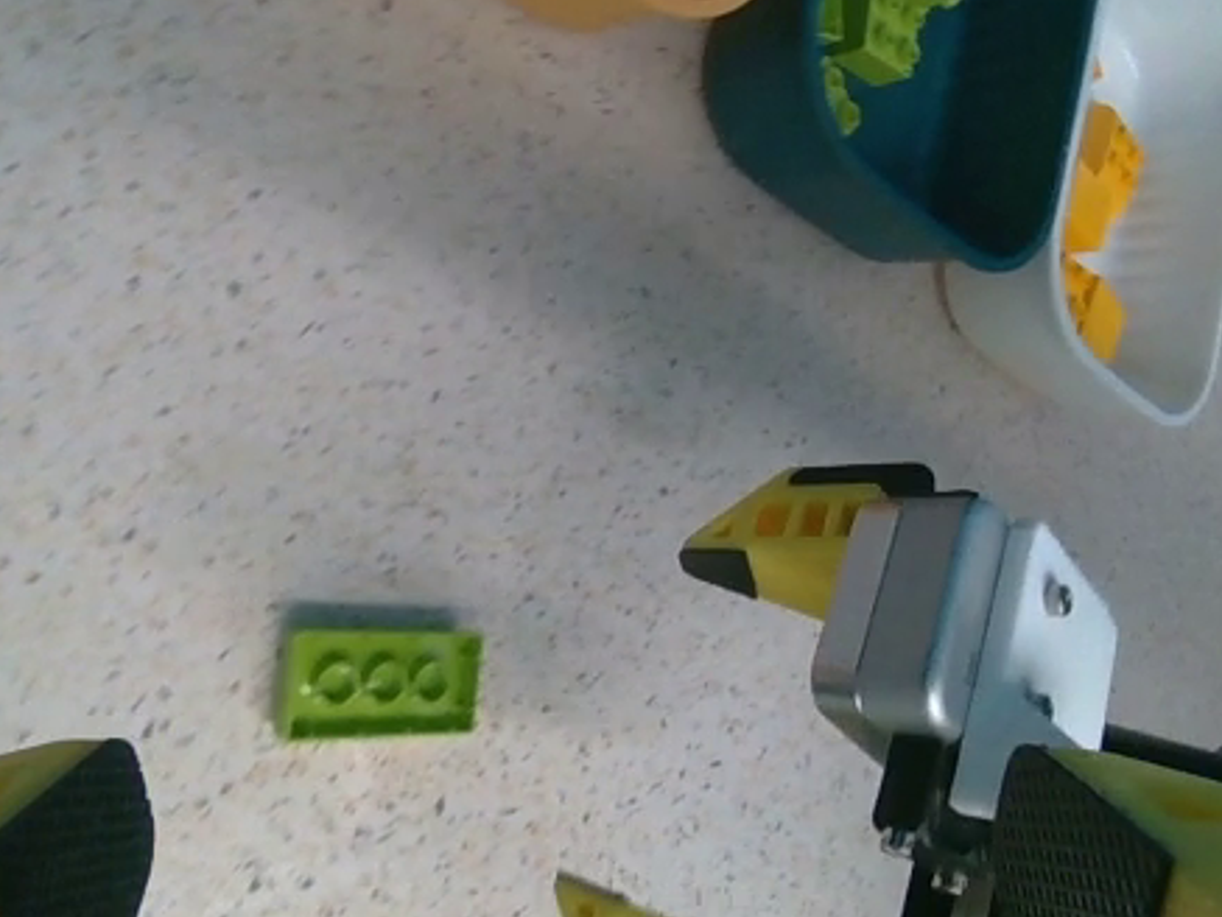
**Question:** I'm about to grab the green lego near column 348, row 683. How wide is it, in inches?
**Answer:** 1.2 in.

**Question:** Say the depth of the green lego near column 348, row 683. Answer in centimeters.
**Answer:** 32.1 cm.

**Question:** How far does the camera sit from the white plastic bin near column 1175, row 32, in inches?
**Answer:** 22.9 in.

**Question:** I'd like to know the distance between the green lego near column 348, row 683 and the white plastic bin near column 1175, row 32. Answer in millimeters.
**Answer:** 551 mm.

